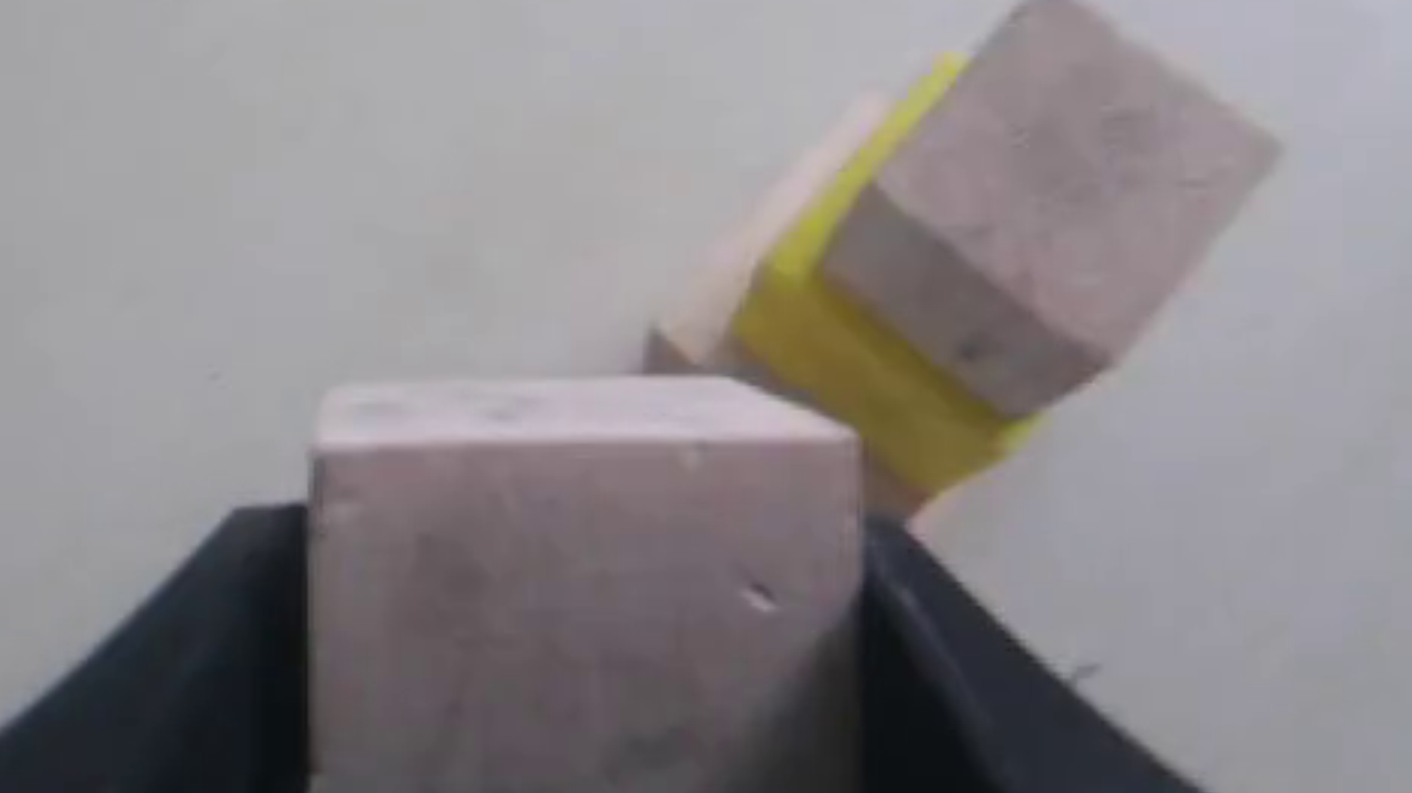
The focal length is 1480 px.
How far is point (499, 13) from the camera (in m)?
0.46
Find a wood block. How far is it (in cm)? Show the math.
Position in the image: (586, 586)
Edge pixels: (312, 696), (855, 696)
Size in pixels = 855 − 312 = 543 px
True size ≈ 3.8 cm
Depth = focal length × true size ÷ size in pixels = 1480 × 3.8 ÷ 543 = 10.4 cm
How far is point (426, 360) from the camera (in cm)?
42.9
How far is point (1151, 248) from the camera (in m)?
0.24
